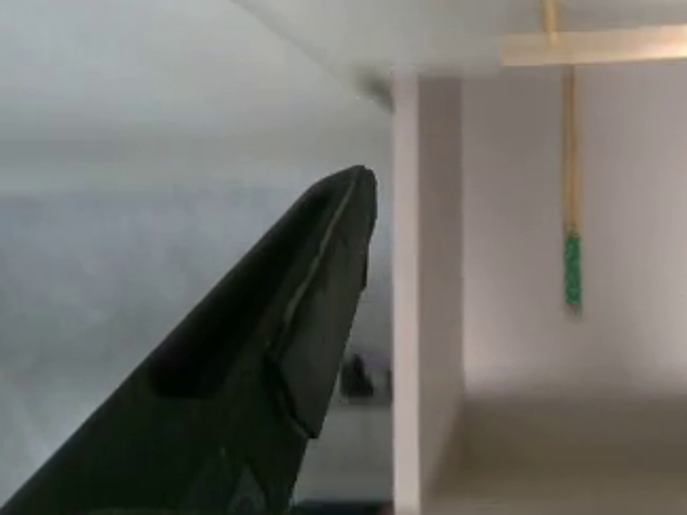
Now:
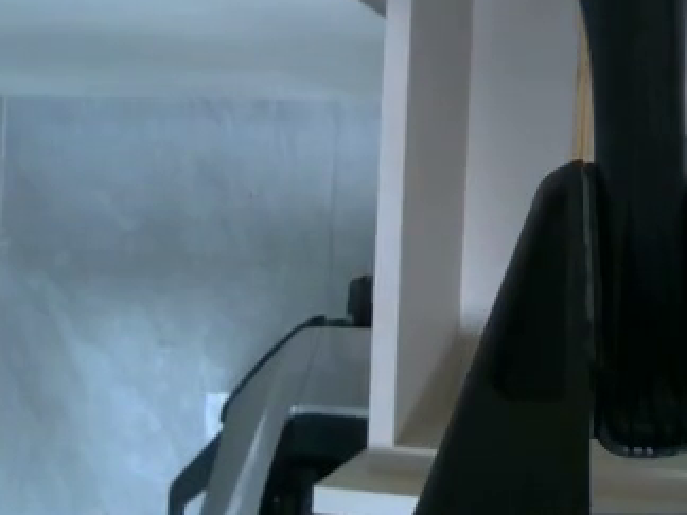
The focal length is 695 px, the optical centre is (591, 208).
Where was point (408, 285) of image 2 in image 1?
[423, 358]
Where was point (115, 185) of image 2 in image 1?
[82, 277]
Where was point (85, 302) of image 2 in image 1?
[49, 400]
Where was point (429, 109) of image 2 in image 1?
[434, 192]
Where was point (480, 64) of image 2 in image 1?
[471, 146]
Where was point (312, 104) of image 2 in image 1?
[287, 187]
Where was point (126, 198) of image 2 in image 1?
[94, 290]
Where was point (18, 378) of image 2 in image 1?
out of view
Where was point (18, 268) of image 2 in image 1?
out of view
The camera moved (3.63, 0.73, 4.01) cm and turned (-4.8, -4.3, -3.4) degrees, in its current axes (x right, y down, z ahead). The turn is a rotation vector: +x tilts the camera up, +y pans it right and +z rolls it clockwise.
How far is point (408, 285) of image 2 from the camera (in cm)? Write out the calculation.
In image 1: (423, 358)
Lens distortion: small
Corrected for the turn = (423, 358) rotated by (4.8, 4.3, 3.4) degrees = (473, 288)
Parallax in x = 473 − 408 = 65 px
Pixels from centre = 473 − 591 = -118 px
Depth = (focal length × move right − pixels from centre × move ahead) ÷ parallax = (695 × 3.63 − (-118) × 4.01) ÷ 65 = (2522.85 − (-473.18)) ÷ 65 = 2996.03 ÷ 65 = 46.1 cm
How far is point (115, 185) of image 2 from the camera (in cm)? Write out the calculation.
In image 1: (82, 277)
Lens distortion: small
Corrected for the turn = (82, 277) rotated by (4.8, 4.3, 3.4) degrees = (158, 189)
Parallax in x = 158 − 115 = 43 px
Pixels from centre = 158 − 591 = -433 px
Depth = (focal length × move right − pixels from centre × move ahead) ÷ parallax = (695 × 3.63 − (-433) × 4.01) ÷ 43 = (2522.85 − (-1736.33)) ÷ 43 = 4259.18 ÷ 43 = 99.1 cm
